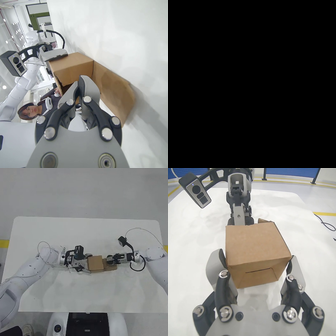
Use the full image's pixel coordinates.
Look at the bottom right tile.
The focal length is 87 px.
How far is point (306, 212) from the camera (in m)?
0.347
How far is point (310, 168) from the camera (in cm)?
218.3
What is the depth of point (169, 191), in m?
1.866
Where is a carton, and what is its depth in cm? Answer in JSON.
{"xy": [252, 244], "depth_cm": 11.4}
